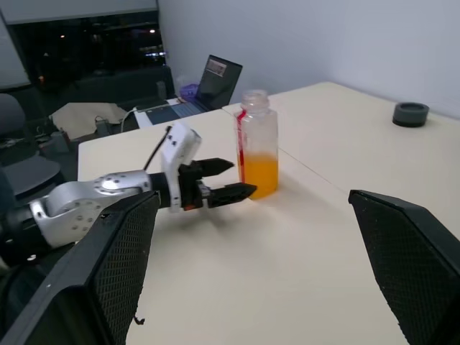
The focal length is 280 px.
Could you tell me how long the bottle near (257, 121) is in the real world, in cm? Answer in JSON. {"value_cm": 15.5}
